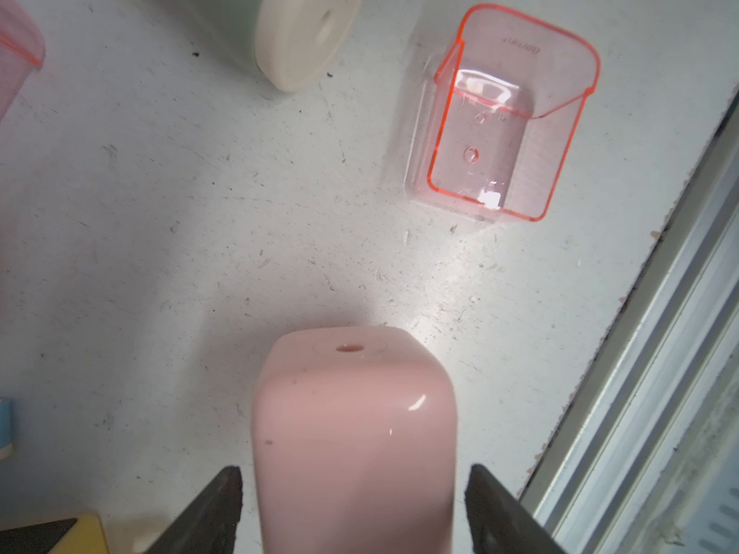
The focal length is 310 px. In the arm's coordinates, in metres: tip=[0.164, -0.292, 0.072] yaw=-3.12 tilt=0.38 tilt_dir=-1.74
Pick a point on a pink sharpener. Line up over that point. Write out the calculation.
Pink sharpener: pixel (353, 422)
Going straight down, the gripper lands at: (339, 473)
Offset right in the image ≈ 0.002 m
Offset up in the image ≈ 0.022 m
Image right, in the arm's axes = (cos(yaw), sin(yaw)) = (cos(-3.12), sin(-3.12)) = (-1.000, -0.022)
Image up, in the arm's axes = (-sin(yaw), cos(yaw)) = (0.022, -1.000)
Move = offset right × image right + offset up × image up = 0.002 × (-1.000, -0.022) + 0.022 × (0.022, -1.000) = (-0.002, -0.022) m
New position = tip + move = (0.164, -0.292) + (-0.002, -0.022) = (0.162, -0.314) m
Length of the move = √((-0.002)² + (-0.022)²) = 0.022 m
Lined up to begin with (within 0.02 m)? 0.022 ≥ 0.02, so no
